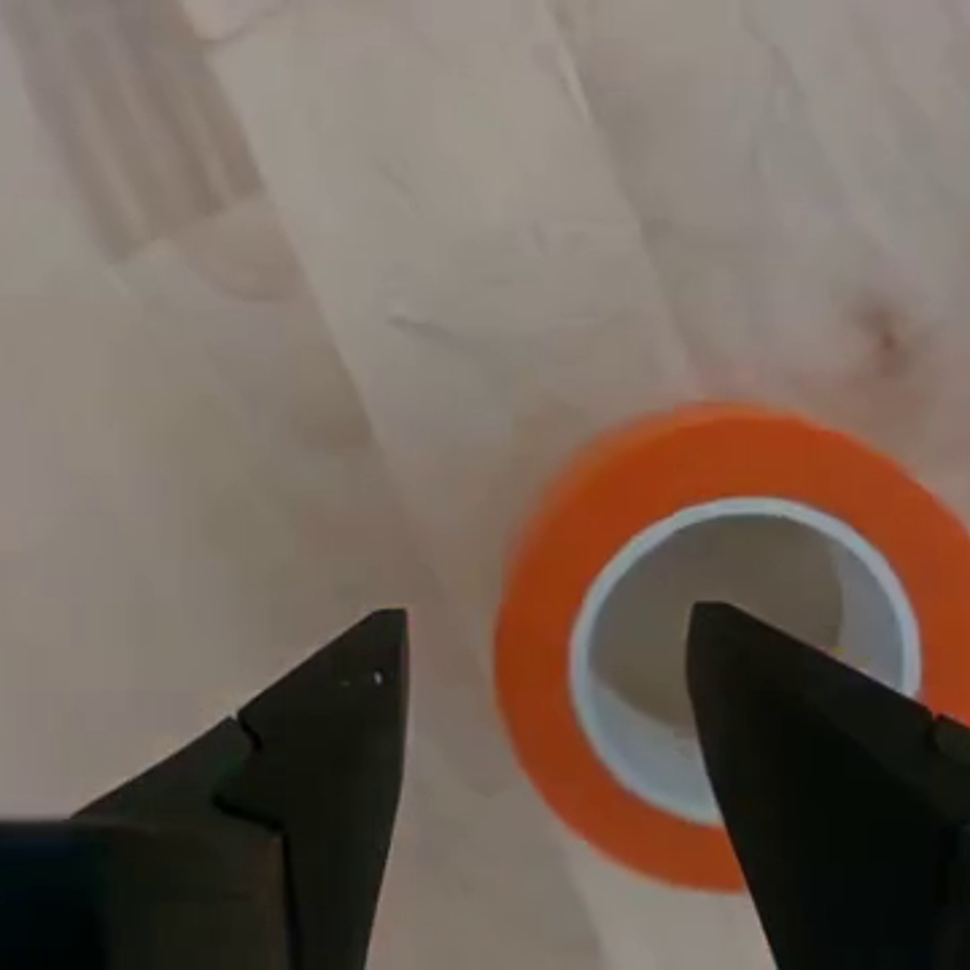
Depth of the orange tape roll located at (553, 634) from the viewer? Answer "n/a" if you can't see it.

4.2 inches

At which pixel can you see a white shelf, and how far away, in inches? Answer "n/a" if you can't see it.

n/a

